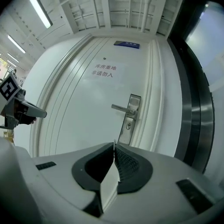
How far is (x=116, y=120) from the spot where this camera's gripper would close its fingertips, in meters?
0.292

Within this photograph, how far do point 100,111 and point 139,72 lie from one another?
42.2 cm

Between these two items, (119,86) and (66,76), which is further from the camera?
(66,76)

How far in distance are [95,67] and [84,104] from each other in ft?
1.146

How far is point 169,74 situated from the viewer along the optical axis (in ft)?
1.275

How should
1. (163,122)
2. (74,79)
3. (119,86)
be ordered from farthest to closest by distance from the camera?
(74,79) > (119,86) > (163,122)

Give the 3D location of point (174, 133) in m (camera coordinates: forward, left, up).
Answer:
(0.307, -0.392, -0.138)

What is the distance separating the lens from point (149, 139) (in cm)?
30.7

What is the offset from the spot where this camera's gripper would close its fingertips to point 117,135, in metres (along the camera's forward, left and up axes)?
(0.271, -0.031, -0.088)

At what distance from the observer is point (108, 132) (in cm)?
38.8

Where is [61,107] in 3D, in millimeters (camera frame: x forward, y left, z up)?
(458, 401, 32)

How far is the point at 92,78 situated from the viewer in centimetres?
47.9

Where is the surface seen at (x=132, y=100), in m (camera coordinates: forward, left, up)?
(0.408, -0.133, 0.072)

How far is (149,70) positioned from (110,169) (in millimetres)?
737

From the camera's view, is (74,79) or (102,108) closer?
(102,108)

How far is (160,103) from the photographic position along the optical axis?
33.3 cm

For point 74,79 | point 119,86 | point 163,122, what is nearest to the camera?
point 163,122

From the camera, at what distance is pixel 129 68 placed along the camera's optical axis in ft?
1.539

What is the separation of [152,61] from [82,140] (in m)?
0.828

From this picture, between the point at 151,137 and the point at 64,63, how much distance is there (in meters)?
0.995

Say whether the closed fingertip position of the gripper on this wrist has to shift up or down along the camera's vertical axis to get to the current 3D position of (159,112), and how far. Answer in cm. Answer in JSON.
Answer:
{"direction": "up", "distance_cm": 4.7}

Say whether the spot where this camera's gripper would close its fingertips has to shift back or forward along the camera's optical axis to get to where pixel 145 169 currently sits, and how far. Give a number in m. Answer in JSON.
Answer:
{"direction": "back", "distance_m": 0.067}

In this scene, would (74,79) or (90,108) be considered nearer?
(90,108)

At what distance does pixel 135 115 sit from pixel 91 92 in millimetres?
339

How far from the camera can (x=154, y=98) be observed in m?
0.354

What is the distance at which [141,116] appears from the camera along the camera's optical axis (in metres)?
0.359

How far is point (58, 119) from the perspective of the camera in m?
0.441
